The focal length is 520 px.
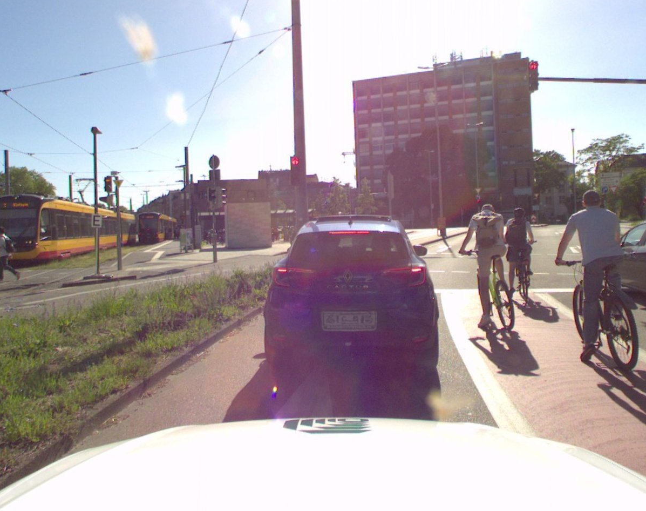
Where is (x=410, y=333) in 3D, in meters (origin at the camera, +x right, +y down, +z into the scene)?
(0.83, 0.73, 5.13)

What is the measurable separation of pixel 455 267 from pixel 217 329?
34.9 ft

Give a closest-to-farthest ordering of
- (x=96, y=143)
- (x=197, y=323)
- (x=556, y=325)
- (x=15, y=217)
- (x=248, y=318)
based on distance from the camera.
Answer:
(x=197, y=323) → (x=556, y=325) → (x=248, y=318) → (x=96, y=143) → (x=15, y=217)

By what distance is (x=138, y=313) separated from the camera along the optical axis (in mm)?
6717

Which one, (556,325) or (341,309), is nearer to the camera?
(341,309)

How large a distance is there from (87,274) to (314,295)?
16204mm

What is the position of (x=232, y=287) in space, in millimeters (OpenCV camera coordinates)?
(-1640, 552, 9406)

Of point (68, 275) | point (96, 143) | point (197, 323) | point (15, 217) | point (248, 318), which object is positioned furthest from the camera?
point (15, 217)

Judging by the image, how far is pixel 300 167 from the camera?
46.7 ft

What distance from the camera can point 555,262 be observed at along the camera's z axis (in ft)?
20.8

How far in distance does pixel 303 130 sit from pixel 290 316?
997 cm

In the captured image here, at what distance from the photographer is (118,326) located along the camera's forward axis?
7.13 m

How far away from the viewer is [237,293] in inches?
373

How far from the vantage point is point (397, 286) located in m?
5.12

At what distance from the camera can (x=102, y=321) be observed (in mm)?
7148

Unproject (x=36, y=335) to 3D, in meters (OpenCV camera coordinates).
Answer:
(-3.24, 0.87, 5.92)

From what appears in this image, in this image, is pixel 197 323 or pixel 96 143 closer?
pixel 197 323

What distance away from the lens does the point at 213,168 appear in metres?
22.4

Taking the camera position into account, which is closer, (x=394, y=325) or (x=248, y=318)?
(x=394, y=325)

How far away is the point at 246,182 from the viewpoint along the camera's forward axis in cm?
6970

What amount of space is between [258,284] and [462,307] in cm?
407

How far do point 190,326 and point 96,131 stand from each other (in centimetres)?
1143

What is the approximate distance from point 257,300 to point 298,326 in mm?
4146
